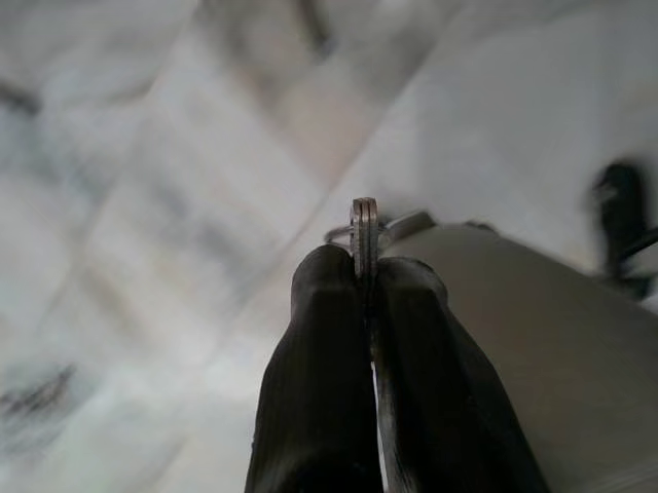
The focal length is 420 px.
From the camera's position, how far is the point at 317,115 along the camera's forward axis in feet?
1.932

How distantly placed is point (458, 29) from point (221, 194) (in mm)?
405

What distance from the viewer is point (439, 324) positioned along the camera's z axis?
6.7 centimetres

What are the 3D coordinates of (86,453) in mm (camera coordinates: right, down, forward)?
(-507, 424, 839)

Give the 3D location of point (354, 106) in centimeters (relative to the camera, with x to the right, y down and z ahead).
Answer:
(2.6, -19.6, 58.5)

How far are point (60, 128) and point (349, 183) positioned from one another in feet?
1.903

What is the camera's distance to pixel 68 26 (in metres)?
0.796

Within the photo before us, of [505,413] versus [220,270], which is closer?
[505,413]

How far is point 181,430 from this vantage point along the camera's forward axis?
798 millimetres

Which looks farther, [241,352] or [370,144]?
[241,352]

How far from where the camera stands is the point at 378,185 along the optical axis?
23.82 inches

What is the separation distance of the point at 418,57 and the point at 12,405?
1.005 metres

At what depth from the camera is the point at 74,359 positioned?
0.814 m

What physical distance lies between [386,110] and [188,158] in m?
0.306

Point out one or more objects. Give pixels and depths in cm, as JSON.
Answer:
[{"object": "pale marble floor", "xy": [154, 206], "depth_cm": 67.2}, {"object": "keys", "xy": [364, 227], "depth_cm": 8.6}]

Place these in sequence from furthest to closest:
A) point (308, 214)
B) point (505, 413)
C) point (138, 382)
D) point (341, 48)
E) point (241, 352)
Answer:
point (138, 382), point (241, 352), point (308, 214), point (341, 48), point (505, 413)

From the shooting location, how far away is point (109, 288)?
30.41 inches

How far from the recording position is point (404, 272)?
0.276 feet
